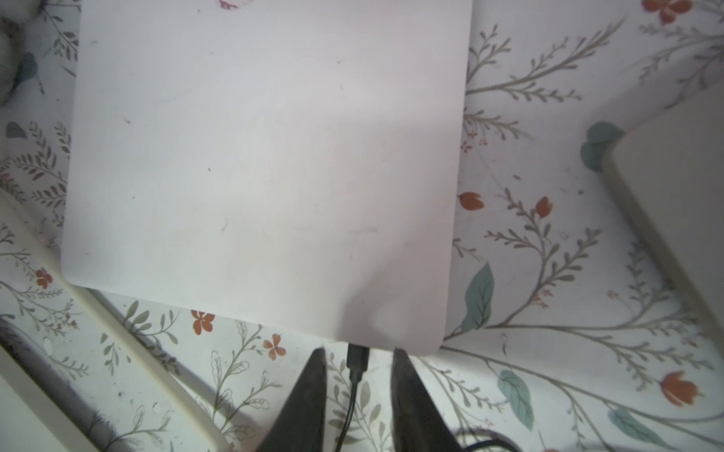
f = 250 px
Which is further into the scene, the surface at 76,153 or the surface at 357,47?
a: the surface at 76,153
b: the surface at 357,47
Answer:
a
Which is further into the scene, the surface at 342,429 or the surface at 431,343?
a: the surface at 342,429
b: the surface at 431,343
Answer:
a
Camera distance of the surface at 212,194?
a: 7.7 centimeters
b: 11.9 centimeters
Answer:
b
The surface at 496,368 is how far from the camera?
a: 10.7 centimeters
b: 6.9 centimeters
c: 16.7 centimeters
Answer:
a
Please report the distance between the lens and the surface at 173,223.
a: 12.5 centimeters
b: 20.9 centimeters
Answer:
a
